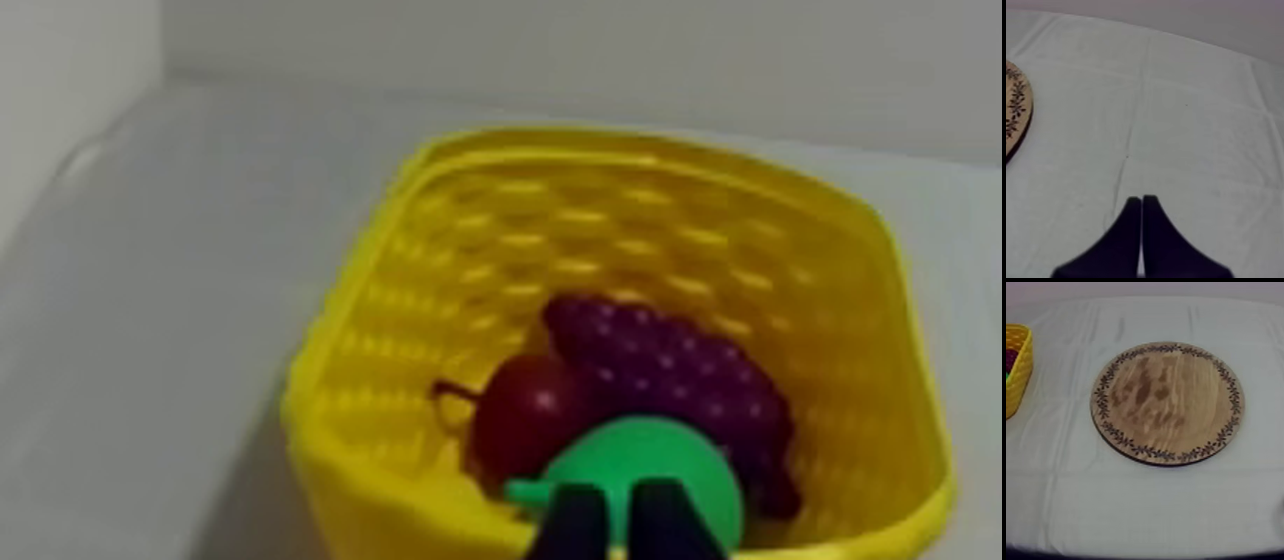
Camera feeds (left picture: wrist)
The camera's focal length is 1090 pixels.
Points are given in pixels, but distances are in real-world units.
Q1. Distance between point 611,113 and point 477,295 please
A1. 30.2 cm

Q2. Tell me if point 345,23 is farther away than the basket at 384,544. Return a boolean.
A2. true

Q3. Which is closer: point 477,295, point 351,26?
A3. point 477,295

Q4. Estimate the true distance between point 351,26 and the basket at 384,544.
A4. 51.1 cm

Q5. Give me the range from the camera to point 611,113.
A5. 71.8 cm

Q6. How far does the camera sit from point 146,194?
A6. 62.4 cm

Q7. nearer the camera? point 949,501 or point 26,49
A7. point 949,501

